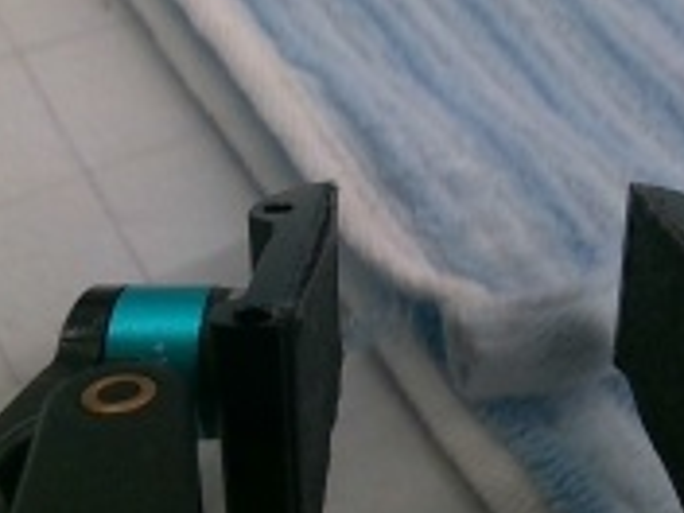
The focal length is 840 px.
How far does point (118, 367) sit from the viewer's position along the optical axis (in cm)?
7.4

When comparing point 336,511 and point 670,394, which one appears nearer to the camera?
point 670,394

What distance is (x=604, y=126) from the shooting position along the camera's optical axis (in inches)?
5.67

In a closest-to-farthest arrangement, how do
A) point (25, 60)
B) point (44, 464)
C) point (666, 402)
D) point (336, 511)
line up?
point (44, 464) → point (666, 402) → point (336, 511) → point (25, 60)

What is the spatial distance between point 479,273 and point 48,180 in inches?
2.43

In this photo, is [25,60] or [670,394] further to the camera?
[25,60]

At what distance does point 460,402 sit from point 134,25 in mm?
77

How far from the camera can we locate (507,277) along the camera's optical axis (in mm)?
123

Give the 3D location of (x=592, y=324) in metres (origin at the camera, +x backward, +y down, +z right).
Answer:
(-0.105, 0.008, 0.032)

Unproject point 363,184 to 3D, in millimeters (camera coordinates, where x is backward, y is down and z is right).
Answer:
(-126, -11, 3)

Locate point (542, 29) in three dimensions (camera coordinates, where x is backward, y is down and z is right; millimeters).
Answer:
(-154, -43, 38)

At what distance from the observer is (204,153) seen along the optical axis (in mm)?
125

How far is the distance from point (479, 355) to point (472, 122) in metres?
0.045

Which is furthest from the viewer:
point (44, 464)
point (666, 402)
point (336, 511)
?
point (336, 511)

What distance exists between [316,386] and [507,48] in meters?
0.091

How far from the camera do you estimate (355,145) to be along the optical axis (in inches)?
5.15

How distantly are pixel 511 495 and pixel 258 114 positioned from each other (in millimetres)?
66

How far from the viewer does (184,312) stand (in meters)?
0.080

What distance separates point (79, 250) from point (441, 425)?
5.3cm

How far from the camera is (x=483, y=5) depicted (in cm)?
15.4

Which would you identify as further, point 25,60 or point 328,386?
point 25,60

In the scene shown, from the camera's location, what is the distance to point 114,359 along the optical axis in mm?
78

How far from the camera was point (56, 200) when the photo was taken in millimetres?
116
